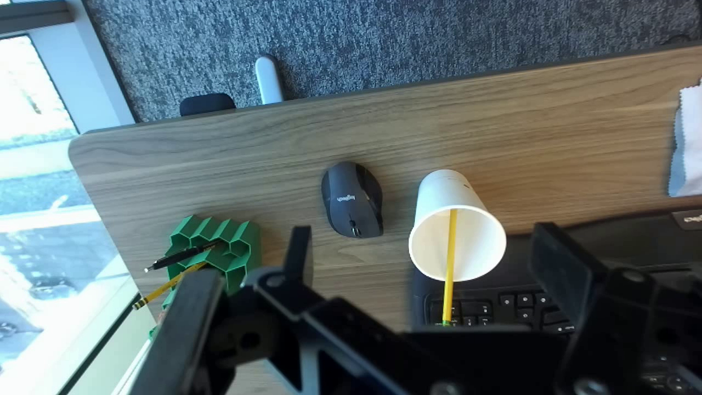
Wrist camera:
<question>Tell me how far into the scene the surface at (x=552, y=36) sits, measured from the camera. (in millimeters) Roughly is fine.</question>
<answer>Around 1075 mm</answer>
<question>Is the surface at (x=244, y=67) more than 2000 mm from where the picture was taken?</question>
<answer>No</answer>
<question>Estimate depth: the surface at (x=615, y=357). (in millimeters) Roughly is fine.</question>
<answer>Around 77 mm</answer>
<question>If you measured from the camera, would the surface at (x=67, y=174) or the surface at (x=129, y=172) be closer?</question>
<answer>The surface at (x=129, y=172)</answer>
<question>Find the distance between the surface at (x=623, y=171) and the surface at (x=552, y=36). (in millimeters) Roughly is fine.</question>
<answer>Around 789 mm</answer>
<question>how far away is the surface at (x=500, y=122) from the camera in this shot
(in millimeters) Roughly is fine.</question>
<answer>Around 434 mm</answer>
